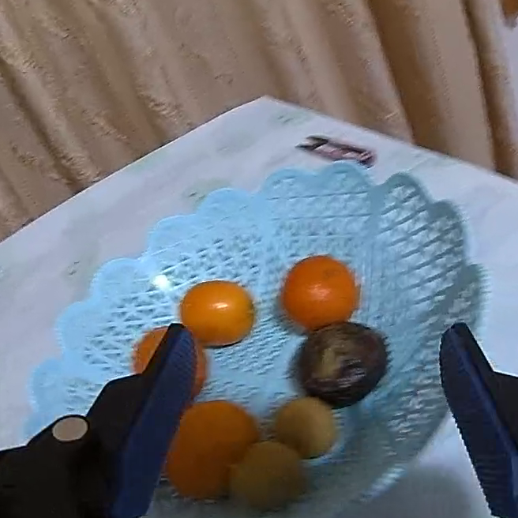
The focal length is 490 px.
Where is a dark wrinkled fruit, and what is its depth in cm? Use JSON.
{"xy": [343, 365], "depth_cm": 18.9}
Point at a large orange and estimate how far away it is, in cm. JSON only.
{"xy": [213, 444], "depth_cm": 16.7}
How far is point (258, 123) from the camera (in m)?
0.529
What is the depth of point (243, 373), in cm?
23.4
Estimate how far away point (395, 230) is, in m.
0.236
